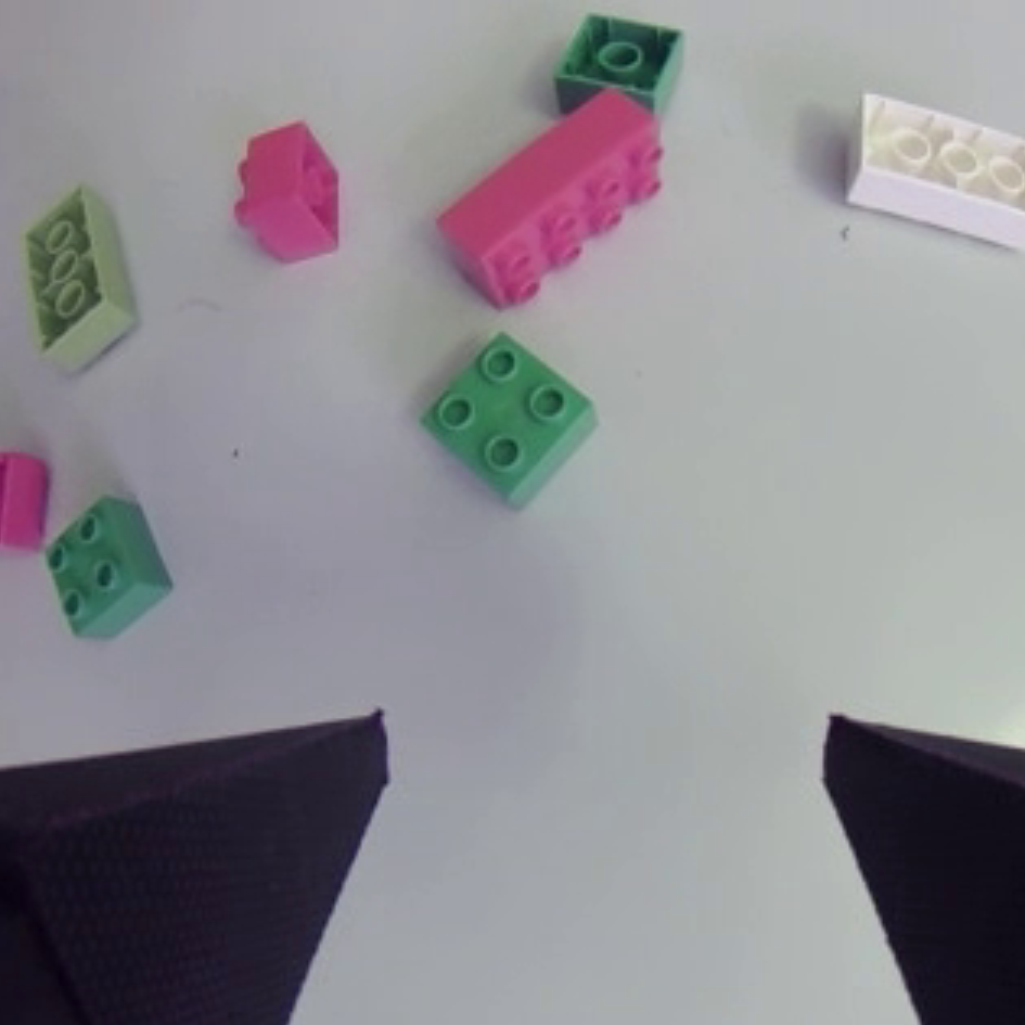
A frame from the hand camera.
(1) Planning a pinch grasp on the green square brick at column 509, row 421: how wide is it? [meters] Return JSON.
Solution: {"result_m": 0.035}
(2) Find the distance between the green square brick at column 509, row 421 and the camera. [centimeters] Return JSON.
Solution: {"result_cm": 17.7}
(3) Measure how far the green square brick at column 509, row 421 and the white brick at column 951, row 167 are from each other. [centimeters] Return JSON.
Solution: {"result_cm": 14.9}
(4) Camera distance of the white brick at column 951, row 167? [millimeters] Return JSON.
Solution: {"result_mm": 183}
